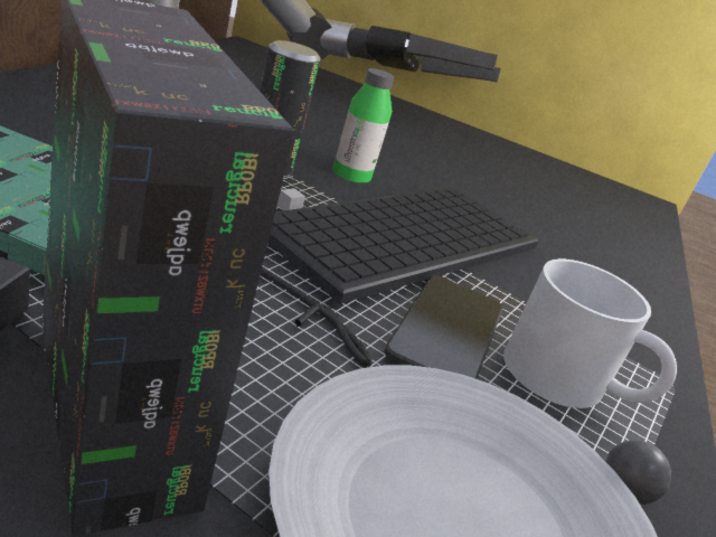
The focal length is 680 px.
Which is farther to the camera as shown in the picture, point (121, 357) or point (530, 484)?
point (530, 484)

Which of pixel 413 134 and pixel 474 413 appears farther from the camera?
pixel 413 134

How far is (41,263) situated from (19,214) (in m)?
0.05

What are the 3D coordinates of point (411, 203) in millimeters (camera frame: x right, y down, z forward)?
(57, -70, 730)

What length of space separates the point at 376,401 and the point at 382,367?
0.084 ft

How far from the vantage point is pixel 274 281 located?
1.792ft

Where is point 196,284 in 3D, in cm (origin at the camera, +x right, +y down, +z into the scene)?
(-6.3, 0.6, 26.5)

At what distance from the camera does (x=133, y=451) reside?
30.0 cm

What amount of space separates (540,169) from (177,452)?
2.761 ft

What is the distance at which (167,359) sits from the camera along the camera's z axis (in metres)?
0.28

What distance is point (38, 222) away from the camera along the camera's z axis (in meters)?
0.49

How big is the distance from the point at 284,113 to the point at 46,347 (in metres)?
0.36

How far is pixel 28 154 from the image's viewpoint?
1.888 ft

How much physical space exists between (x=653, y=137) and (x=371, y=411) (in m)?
0.82

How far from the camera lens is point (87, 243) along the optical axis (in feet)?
0.88

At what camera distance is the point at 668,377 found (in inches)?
19.10

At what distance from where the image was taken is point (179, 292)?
26.4cm

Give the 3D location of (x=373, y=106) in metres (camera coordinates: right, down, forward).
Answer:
(0.017, -0.177, 0.745)

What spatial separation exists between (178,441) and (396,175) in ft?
1.91

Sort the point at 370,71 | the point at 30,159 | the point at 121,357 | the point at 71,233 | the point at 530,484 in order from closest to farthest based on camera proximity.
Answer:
the point at 121,357 < the point at 71,233 < the point at 530,484 < the point at 30,159 < the point at 370,71

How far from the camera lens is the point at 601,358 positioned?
0.49 m

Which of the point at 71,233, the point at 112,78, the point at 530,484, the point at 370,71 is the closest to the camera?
the point at 112,78

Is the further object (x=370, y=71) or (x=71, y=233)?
(x=370, y=71)
